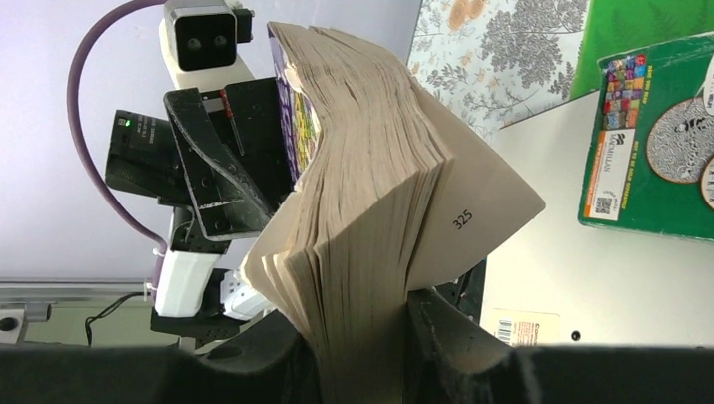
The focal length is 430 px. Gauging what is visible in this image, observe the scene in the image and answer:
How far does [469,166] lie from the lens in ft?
0.383

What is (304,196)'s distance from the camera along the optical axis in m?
0.100

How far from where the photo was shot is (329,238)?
0.092 metres

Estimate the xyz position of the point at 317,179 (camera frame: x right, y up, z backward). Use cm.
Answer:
(-0.9, 0.5, -10.3)

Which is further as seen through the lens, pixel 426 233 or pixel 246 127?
pixel 246 127

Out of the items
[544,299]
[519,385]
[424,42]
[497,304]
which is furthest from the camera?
[424,42]

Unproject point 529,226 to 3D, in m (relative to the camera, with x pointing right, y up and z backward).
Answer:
(0.164, -0.024, -0.403)

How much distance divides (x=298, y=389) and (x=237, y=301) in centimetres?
53.5

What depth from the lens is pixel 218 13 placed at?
0.293 m

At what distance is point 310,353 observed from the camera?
0.279 ft

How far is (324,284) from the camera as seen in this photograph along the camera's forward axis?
0.302 feet

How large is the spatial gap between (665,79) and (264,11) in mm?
594

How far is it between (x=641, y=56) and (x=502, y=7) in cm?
24.6

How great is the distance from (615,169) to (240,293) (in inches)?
17.99

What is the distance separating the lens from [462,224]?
0.383 ft

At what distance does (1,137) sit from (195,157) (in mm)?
589

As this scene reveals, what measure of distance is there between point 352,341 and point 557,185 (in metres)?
0.343

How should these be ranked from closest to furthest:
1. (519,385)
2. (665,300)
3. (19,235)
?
(519,385)
(665,300)
(19,235)

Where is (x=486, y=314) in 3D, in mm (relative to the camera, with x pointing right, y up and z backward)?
(129, -113, -422)

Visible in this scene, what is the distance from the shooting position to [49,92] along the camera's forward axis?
0.669 metres

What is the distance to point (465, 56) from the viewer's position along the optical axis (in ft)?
1.887

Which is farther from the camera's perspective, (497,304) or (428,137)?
(497,304)

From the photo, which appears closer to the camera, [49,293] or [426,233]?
[426,233]
